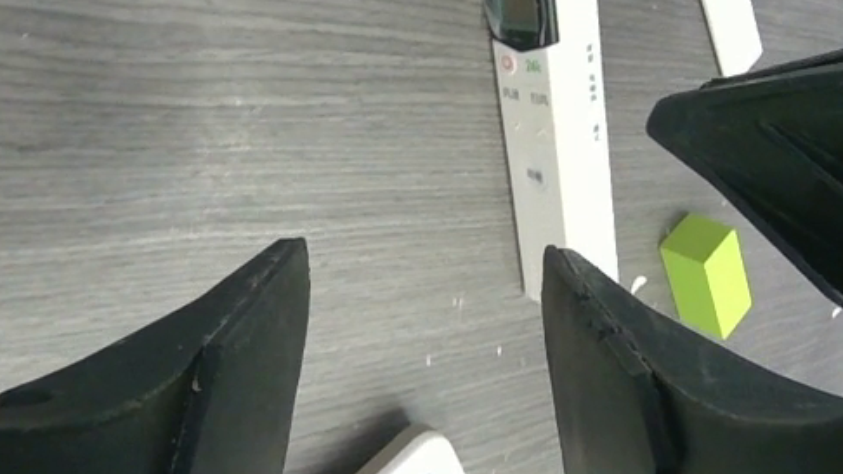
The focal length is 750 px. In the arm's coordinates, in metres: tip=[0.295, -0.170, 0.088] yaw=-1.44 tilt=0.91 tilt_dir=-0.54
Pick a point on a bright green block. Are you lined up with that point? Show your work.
Bright green block: pixel (708, 289)
Going straight down, the gripper lands at: (253, 187)
Gap right in the picture: about 0.199 m
Gap up in the picture: about -0.070 m
Picture right, in the arm's axes = (cos(yaw), sin(yaw)) = (cos(-1.44), sin(-1.44)) = (0.130, -0.991)
Picture up, in the arm's axes = (-sin(yaw), cos(yaw)) = (0.991, 0.130)
Move = gap right * picture right + gap up * picture up = 0.199 * (0.130, -0.991) + (-0.070) * (0.991, 0.130) = (-0.043, -0.206) m
Target = tip + move = (0.295, -0.170) + (-0.043, -0.206) = (0.252, -0.376) m
Distance to move = sqrt((-0.043)^2 + (-0.206)^2) = 0.210 m
Lined up (within 0.02 m)? 0.210 >= 0.02, so no
